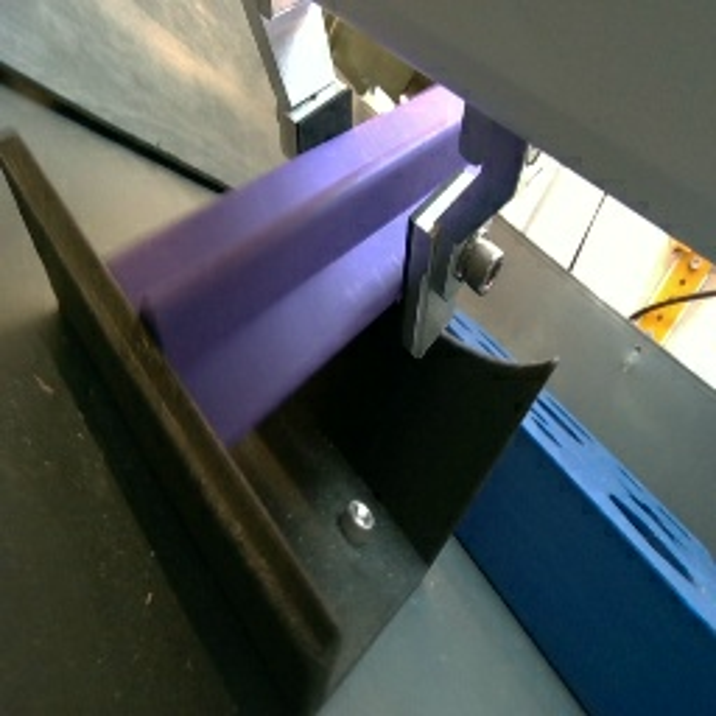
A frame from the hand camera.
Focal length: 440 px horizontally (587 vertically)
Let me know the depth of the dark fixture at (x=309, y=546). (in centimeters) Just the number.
12.2
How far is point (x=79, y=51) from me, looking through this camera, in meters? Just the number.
0.271
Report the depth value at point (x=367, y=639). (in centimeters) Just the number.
11.3
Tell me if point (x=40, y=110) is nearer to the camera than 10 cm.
no
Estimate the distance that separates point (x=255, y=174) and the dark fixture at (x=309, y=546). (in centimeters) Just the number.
34.6
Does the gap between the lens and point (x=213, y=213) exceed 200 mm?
no
